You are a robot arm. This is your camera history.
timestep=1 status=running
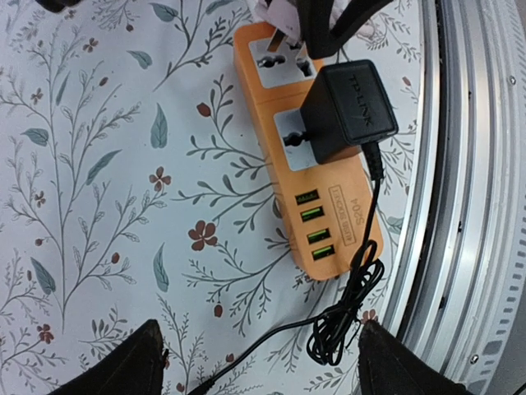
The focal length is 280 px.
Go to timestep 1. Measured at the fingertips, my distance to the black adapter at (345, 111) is 9.0 cm.
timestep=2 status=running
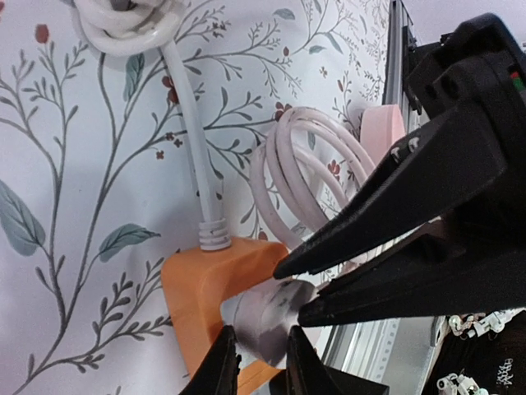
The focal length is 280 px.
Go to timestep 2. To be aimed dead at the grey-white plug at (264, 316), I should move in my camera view up.
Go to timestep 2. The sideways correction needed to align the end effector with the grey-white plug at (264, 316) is 0.1 cm right.
